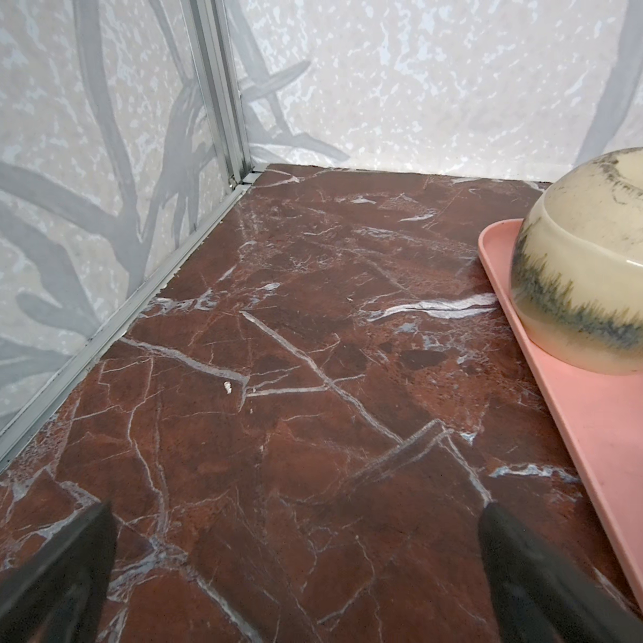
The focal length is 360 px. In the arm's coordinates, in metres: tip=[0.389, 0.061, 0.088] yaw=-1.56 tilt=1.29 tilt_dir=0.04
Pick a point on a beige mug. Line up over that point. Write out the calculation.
Beige mug: pixel (635, 261)
Going straight down, the gripper lands at: (316, 604)
Gap right in the image: about 0.147 m
Gap up in the image: about 0.093 m
Image right, in the arm's axes = (cos(yaw), sin(yaw)) = (cos(-1.56), sin(-1.56)) = (0.011, -1.000)
Image up, in the arm's axes = (-sin(yaw), cos(yaw)) = (1.000, 0.011)
Move = gap right * image right + gap up * image up = 0.147 * (0.011, -1.000) + 0.093 * (1.000, 0.011) = (0.095, -0.146) m
Goal = tip + move = (0.389, 0.061) + (0.095, -0.146) = (0.484, -0.085) m
Distance to move = sqrt(0.095^2 + (-0.146)^2) = 0.174 m
Lined up already (within 0.02 m)? 0.174 >= 0.02, so no
